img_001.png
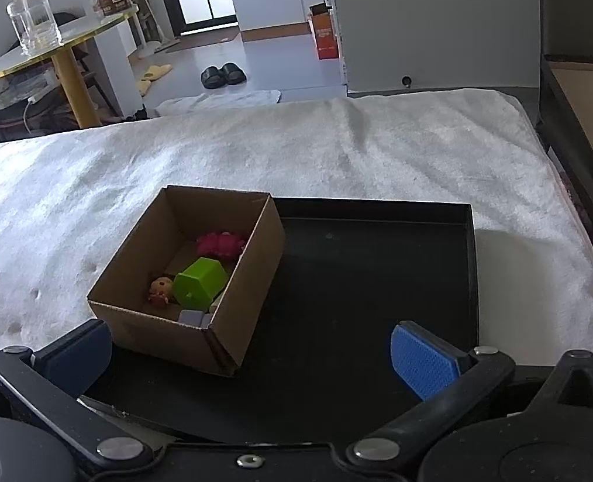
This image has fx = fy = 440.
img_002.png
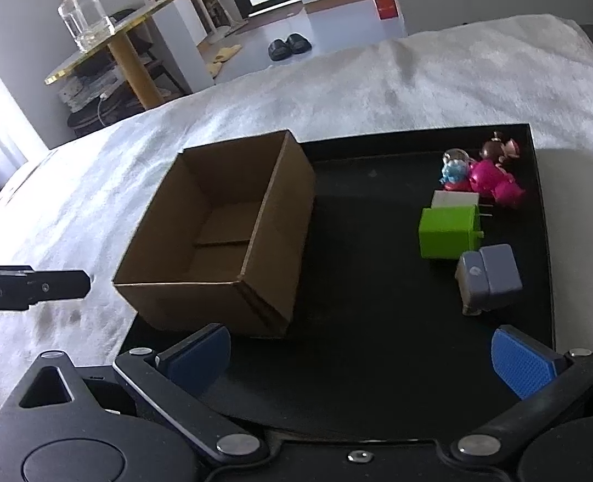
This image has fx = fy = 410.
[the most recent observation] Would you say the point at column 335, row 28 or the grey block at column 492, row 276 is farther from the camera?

It's the point at column 335, row 28.

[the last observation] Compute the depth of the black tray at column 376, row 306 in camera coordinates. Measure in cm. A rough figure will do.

The camera is 33 centimetres from the black tray at column 376, row 306.

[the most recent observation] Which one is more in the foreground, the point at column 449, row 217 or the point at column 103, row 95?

It's the point at column 449, row 217.

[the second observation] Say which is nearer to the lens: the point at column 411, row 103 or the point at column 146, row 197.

The point at column 411, row 103 is closest.

